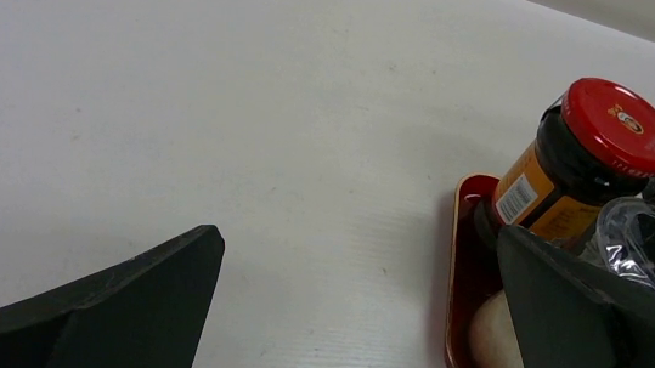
teleop check: sideways distance from claw to the red tray at column 474, row 279?
Right: 2.9 inches
Say whether the red-capped jar at column 602, row 141 is less than 10 inches from the pincer tips. True or false?
True
The red tray at column 474, row 279 — depth?
12.6 inches
